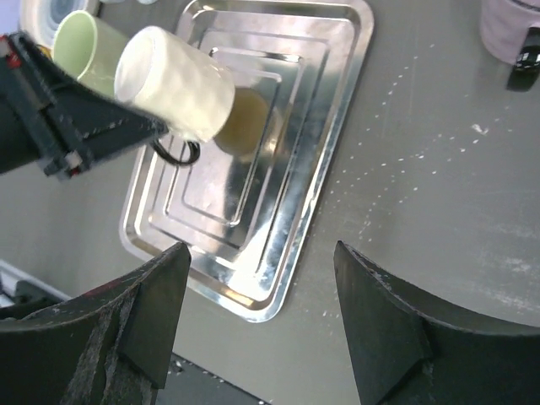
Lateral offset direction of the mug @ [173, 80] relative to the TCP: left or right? Left
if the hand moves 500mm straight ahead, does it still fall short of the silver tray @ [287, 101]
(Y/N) N
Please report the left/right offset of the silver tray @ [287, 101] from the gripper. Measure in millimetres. Right: 23mm
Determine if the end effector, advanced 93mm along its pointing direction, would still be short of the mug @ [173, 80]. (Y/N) Y
